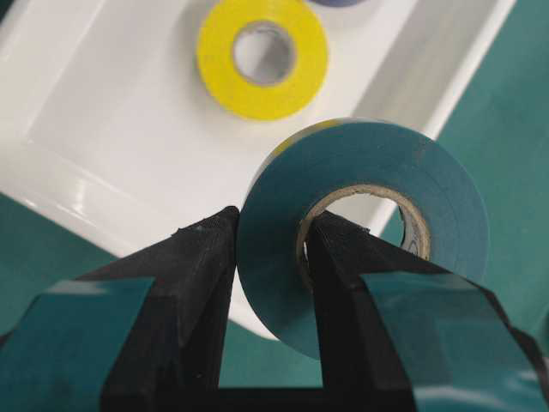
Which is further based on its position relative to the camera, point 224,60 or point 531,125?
point 531,125

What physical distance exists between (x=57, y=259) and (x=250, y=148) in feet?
0.429

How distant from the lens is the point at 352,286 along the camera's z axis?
96 mm

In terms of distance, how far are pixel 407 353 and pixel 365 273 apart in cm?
2.8

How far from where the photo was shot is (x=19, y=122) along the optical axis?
0.304m

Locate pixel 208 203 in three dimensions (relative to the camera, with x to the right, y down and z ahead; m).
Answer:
(-0.035, 0.002, 0.328)

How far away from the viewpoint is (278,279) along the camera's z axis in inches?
5.85

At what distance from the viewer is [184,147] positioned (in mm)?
324

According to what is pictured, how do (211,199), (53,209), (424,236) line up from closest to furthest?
(424,236)
(53,209)
(211,199)

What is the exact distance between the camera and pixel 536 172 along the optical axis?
1.163 feet

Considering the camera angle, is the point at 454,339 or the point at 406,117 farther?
the point at 406,117

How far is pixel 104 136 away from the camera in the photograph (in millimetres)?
317

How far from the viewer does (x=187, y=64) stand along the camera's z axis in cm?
32.1

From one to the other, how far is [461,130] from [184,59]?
0.178m

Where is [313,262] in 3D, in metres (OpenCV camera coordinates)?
(0.012, 0.015, 0.137)

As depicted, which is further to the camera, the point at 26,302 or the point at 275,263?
the point at 26,302

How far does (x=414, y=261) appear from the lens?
0.112 meters

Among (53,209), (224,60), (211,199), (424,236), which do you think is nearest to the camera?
(424,236)

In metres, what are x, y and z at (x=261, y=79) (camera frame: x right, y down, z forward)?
(-0.003, -0.071, 0.318)

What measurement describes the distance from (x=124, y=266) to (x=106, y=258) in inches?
8.83

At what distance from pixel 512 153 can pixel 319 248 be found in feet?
0.893

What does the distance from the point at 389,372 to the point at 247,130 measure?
0.865 feet

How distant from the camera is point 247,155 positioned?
12.96 inches
